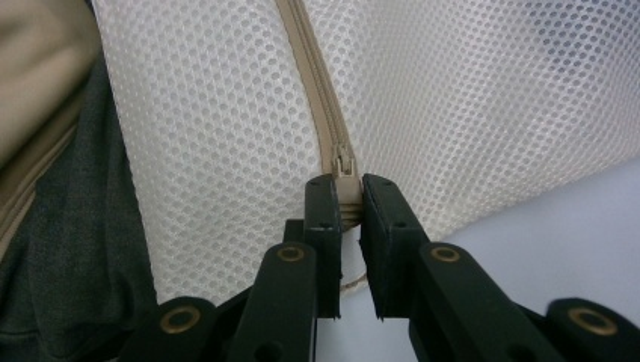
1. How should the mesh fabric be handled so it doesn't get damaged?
Hold it gently and avoid snagging its holes on anything sharp.
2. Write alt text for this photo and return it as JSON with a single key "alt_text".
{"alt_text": "Black gripper fingers at the end of a beige zipper on a white mesh fabric, with dark grey and tan fabric to the left."}
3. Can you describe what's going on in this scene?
Two black gripper fingers are positioned around the end of a beige zipper on white mesh fabric. The mesh lies over a pale surface, and dark grey and tan fabric can be seen on the left.
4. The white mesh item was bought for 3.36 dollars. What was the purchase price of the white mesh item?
3.36 dollars
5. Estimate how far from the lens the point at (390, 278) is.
0.073 m
